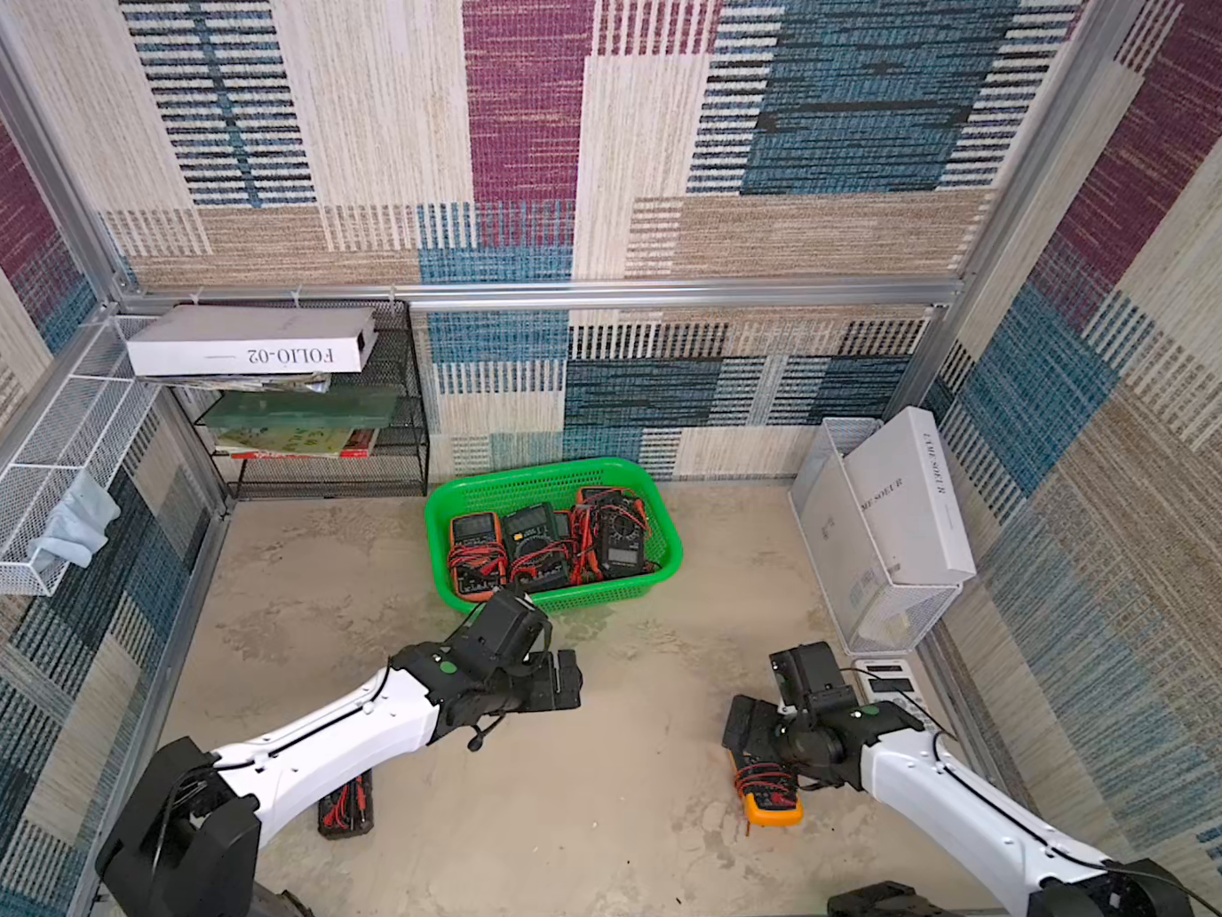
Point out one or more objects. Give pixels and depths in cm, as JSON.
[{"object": "green multimeter", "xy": [537, 563], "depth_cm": 99.9}, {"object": "green plastic basket", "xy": [553, 482], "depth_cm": 114.4}, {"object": "black clamp multimeter", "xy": [620, 521], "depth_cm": 99.7}, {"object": "white box", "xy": [901, 482], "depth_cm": 95.2}, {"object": "black wire shelf", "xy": [363, 432], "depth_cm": 106.6}, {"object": "clear plastic bin", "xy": [872, 615], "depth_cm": 94.4}]
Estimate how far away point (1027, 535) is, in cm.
87.9
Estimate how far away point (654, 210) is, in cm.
88.5
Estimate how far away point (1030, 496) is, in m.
0.87
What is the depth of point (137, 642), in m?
1.01
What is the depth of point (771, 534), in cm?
115.6
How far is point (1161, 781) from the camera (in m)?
0.70
